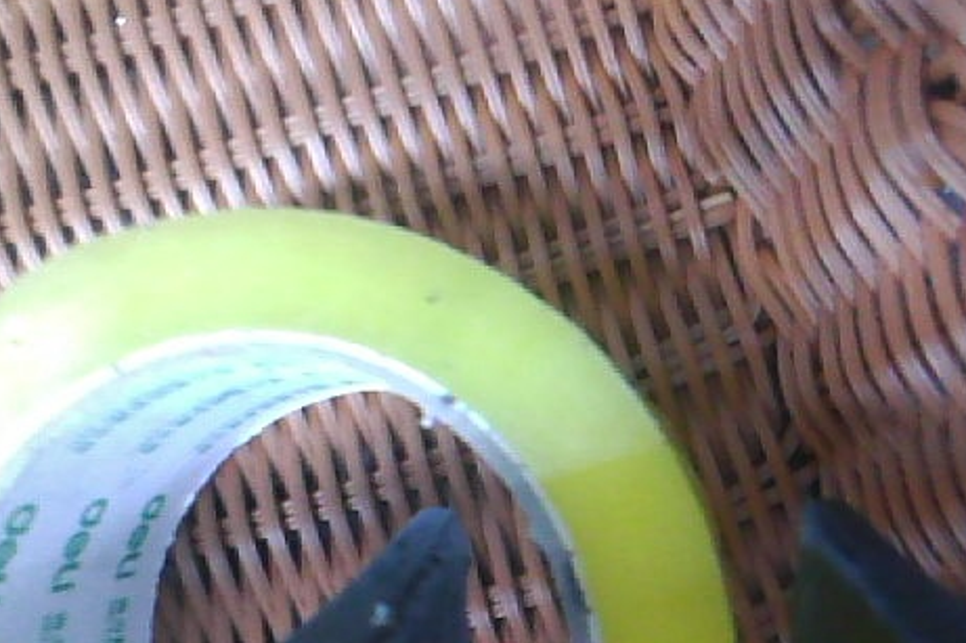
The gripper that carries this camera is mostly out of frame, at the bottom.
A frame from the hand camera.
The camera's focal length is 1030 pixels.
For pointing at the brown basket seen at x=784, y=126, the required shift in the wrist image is up.
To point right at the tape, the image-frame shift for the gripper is up.
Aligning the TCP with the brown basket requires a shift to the right.
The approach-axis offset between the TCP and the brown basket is five centimetres.
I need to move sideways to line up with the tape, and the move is six centimetres to the left.
